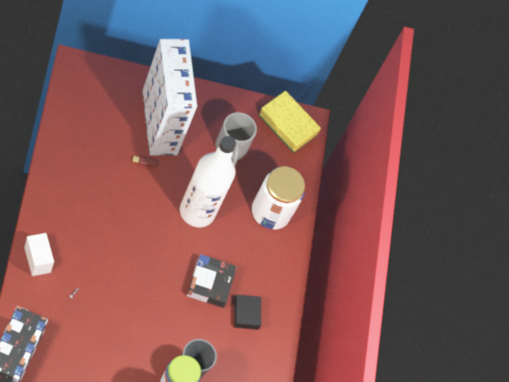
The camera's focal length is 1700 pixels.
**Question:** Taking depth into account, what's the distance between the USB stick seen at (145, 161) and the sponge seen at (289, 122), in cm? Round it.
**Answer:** 33cm

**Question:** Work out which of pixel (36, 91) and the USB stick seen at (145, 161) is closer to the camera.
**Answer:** the USB stick seen at (145, 161)

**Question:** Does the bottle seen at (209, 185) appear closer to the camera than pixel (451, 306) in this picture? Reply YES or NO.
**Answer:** YES

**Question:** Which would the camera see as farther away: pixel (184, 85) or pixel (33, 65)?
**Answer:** pixel (33, 65)

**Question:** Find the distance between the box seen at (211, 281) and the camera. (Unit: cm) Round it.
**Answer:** 343cm

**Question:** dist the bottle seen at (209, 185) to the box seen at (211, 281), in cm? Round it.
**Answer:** 21cm

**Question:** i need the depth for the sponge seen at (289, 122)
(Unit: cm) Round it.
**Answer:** 363cm

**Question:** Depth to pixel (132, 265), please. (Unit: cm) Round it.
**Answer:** 344cm

